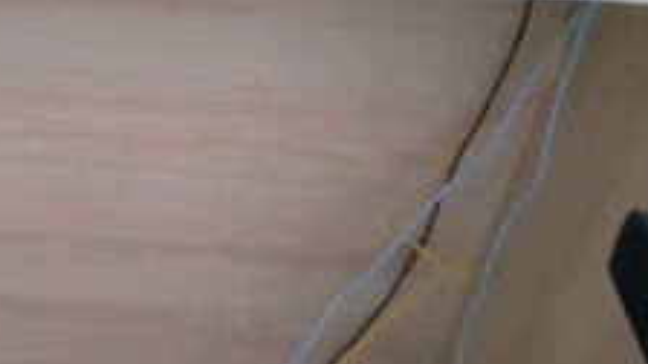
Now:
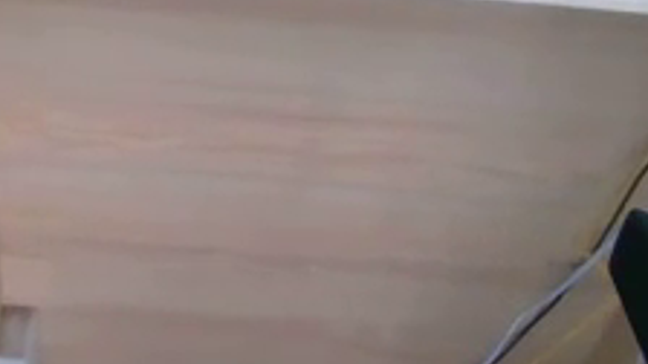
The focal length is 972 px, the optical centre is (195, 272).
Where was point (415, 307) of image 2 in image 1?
[259, 292]
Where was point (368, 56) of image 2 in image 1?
[165, 39]
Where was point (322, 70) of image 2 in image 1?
[122, 54]
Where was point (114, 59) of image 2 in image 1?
out of view
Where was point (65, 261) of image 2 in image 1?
out of view
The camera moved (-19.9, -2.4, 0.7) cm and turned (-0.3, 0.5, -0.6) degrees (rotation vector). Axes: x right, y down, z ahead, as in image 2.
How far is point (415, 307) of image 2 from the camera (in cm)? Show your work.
Match in image 1: (259, 292)
Lens distortion: small
Without the rotation = (259, 292) rotated by (0.3, -0.5, 0.6) degrees = (250, 288)
Disparity in x = 250 - 415 = -165 px
Pixels from centre = 250 - 195 = 55 px
Depth = (focal length * move right - pixels from centre * move ahead) / disparity = (972 * (-19.9) - 55 * 0.7) / (-165) = (-19342.8 - 38.5) / (-165) = -19381.3 / (-165) = 117.5 cm
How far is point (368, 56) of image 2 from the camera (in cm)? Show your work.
Match in image 1: (165, 39)
Lens distortion: small
Without the rotation = (165, 39) rotated by (0.3, -0.5, 0.6) degrees = (159, 33)
Disparity in x = 159 - 368 = -209 px
Pixels from centre = 159 - 195 = -36 px
Depth = (focal length * move right - pixels from centre * move ahead) / disparity = (972 * (-19.9) - (-36) * 0.7) / (-209) = (-19342.8 - (-25.2)) / (-209) = -19317.6 / (-209) = 92.4 cm
